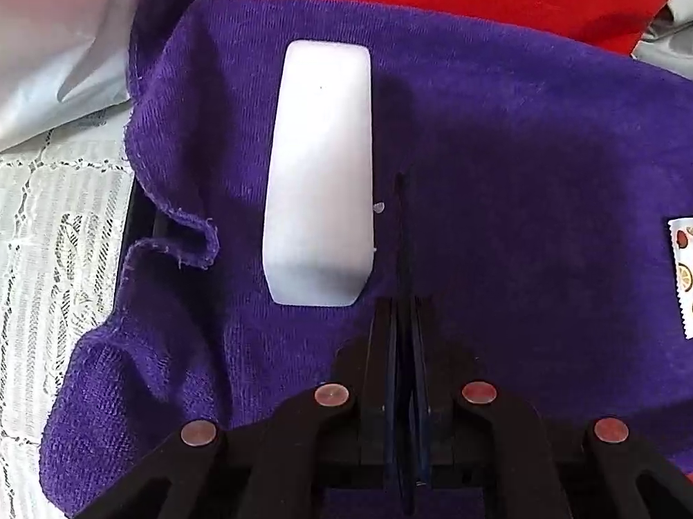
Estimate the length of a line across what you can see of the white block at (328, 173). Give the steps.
Actual size ≈ 2.9 cm
Opposite edges: (268, 173), (372, 173)
Size in the image = 372 - 268 = 104 px
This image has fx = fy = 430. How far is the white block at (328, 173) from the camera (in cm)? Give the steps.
Distance = focal length * actual size / size in the image = 430 * 2.9 / 104 = 12.0 cm
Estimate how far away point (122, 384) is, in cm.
9.2
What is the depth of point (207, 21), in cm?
15.5
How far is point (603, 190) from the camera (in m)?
0.199
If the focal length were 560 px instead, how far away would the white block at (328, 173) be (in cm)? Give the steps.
Distance = focal length * actual size / size in the image = 560 * 2.9 / 104 = 15.6 cm
